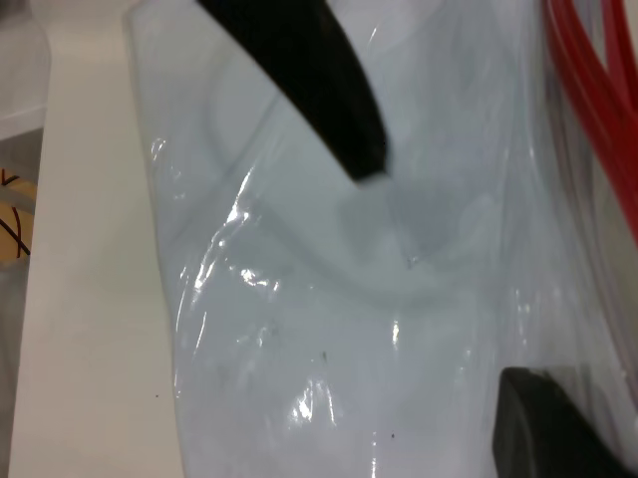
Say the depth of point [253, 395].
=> 238 millimetres.
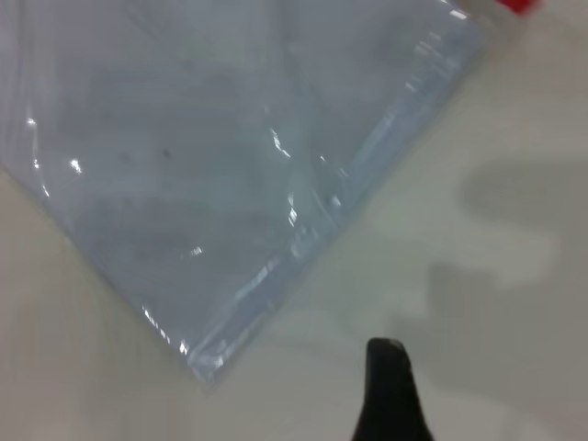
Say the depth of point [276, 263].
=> 276 millimetres.
